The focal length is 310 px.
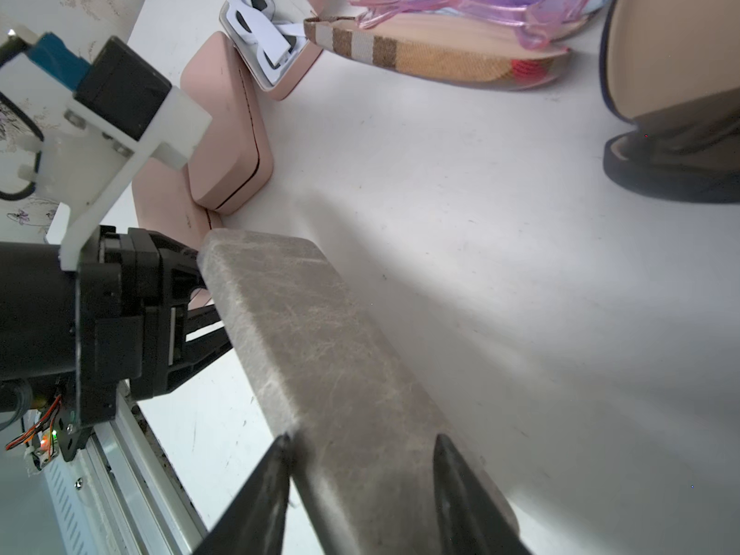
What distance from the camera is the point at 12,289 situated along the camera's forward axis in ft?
0.39

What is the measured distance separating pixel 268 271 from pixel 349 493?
8.9 centimetres

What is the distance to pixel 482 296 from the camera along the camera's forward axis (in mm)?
158

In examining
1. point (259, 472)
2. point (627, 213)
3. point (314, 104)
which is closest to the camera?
point (259, 472)

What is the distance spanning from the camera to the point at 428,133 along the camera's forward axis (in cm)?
18.9

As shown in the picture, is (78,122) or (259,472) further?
(78,122)

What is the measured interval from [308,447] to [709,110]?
0.539ft

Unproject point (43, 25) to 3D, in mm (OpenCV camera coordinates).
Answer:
(-505, -364, 452)

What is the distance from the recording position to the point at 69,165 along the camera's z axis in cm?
13.0

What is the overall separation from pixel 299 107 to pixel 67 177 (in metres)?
0.17

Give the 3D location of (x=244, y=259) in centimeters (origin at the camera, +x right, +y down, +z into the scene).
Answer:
(-5.6, -0.7, 13.6)

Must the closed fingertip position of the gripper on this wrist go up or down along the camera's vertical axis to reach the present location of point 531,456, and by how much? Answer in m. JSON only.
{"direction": "down", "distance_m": 0.022}

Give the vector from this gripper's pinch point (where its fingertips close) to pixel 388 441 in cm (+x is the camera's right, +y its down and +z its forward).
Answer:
(1.0, -0.1, 0.6)

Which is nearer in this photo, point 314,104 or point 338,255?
point 338,255

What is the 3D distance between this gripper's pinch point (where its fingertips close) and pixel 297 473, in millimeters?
18

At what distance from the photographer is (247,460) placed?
207mm

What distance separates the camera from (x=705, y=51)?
0.12m

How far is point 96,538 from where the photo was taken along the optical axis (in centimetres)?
26.3

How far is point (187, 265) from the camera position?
15.3 cm

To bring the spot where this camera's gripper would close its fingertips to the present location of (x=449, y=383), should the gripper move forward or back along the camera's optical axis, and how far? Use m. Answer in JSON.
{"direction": "forward", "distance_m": 0.062}

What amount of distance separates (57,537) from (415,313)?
0.42 metres

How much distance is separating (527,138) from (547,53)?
0.116 feet

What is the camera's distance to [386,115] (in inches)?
8.12

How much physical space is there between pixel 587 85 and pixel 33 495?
609 millimetres

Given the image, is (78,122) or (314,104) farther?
(314,104)

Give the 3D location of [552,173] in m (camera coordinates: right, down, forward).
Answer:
(0.088, -0.047, 0.155)

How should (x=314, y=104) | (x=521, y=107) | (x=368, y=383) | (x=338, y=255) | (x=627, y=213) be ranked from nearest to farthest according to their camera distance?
(x=368, y=383)
(x=627, y=213)
(x=521, y=107)
(x=338, y=255)
(x=314, y=104)
